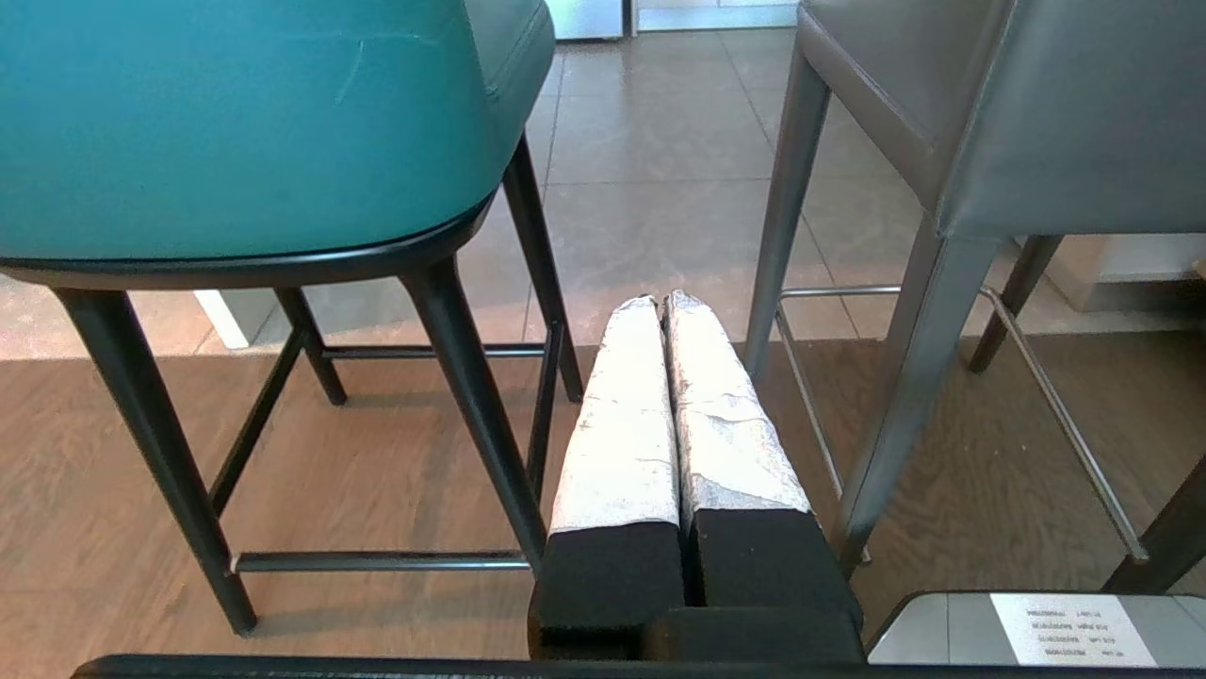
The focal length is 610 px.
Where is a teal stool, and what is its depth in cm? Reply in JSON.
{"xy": [236, 123], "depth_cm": 29.8}
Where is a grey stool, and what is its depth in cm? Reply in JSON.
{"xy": [1066, 113], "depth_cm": 33.9}
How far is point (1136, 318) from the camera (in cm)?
108.9
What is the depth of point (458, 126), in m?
0.349
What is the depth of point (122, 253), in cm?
36.6
